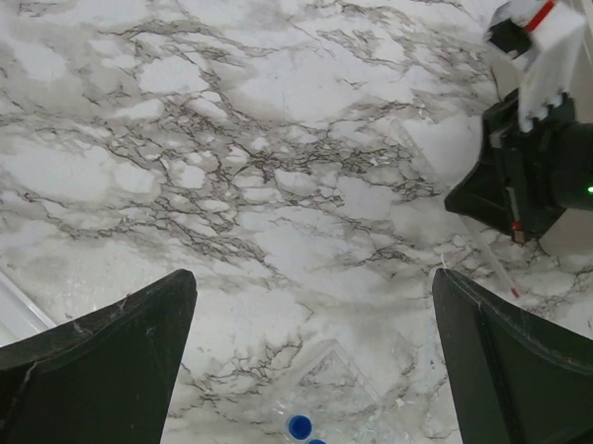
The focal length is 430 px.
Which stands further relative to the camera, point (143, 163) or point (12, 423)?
point (143, 163)

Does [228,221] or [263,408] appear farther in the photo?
[228,221]

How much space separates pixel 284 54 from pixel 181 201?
183 mm

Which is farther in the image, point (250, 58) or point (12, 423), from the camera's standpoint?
point (250, 58)

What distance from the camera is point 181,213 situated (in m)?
0.36

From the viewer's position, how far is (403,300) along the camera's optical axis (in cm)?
38.4

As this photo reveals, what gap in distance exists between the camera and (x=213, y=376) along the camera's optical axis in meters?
0.33

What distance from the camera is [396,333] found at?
0.37 metres

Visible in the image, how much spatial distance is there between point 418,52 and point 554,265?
0.28 metres

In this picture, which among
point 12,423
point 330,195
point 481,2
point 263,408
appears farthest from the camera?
point 481,2

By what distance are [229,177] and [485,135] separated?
0.697 ft

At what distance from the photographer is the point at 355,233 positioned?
0.39 meters

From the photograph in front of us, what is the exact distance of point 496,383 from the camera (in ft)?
0.30

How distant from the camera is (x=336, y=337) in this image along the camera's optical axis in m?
0.36

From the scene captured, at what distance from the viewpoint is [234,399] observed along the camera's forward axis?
33.2cm

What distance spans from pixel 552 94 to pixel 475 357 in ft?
0.73

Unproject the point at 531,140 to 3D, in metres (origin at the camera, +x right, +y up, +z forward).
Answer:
(0.150, 0.052, 0.259)

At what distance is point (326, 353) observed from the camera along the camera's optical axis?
14.02 inches

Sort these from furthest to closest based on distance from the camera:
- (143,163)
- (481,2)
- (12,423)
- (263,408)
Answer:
(481,2) > (143,163) > (263,408) > (12,423)

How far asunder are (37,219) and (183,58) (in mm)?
186

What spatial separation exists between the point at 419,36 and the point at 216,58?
0.23 meters

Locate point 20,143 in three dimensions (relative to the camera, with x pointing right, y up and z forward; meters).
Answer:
(-0.214, 0.061, 0.353)

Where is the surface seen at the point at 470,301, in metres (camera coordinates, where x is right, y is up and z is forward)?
(0.046, -0.021, 0.109)
